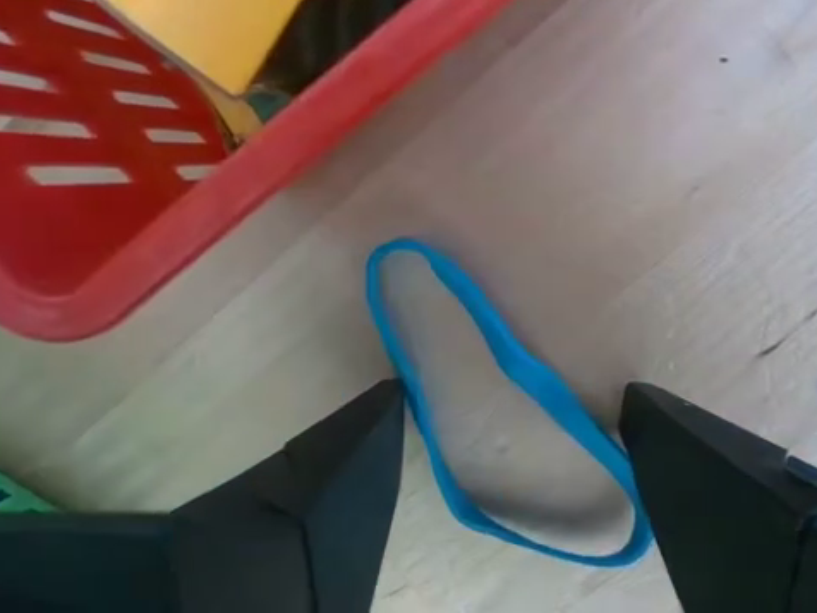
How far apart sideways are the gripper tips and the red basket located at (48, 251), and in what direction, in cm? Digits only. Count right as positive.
-4.8

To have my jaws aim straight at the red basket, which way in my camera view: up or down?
up

